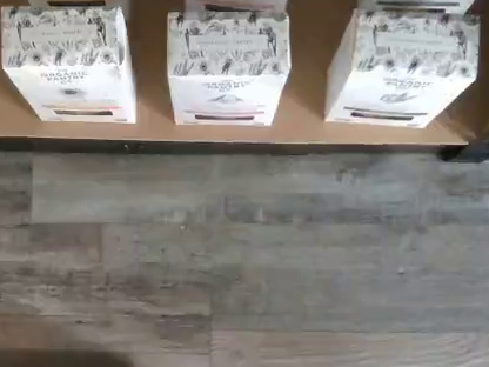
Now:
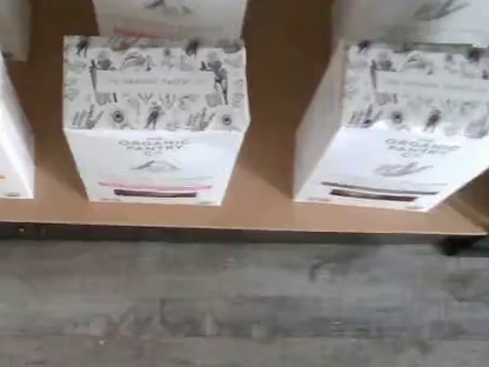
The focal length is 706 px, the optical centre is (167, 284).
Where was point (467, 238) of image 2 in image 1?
[455, 147]
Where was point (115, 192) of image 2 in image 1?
[195, 117]
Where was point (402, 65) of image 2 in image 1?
[395, 27]
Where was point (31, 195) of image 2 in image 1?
[134, 120]
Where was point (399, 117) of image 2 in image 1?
[391, 63]
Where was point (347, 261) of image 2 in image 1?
[366, 167]
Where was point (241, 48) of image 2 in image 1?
[286, 17]
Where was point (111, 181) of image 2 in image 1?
[193, 109]
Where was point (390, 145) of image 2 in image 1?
[387, 81]
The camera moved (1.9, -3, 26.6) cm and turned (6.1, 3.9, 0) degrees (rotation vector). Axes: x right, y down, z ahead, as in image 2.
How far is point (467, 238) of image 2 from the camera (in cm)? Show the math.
Same point in image 1: (455, 147)
Lens distortion: small
Without the rotation = (455, 147) rotated by (-6.1, -3.9, 0) degrees = (397, 226)
Shift in x = 397 - 467 = -70 px
Pixels from centre = 397 - 167 = 230 px
Depth = (focal length · move right - pixels from centre · move ahead) / shift = (706 · 1.9 - 230 · 26.6) / (-70) = (1341.4 - 6118) / (-70) = -4776.6 / (-70) = 68.2 cm
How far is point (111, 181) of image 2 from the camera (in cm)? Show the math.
Same point in image 1: (193, 109)
Lens distortion: small
Without the rotation = (193, 109) rotated by (-6.1, -3.9, 0) degrees = (145, 187)
Shift in x = 145 - 111 = 34 px
Pixels from centre = 145 - 167 = -22 px
Depth = (focal length · move right - pixels from centre · move ahead) / shift = (706 · 1.9 - (-22) · 26.6) / 34 = (1341.4 - (-585.2)) / 34 = 1926.6 / 34 = 56.7 cm
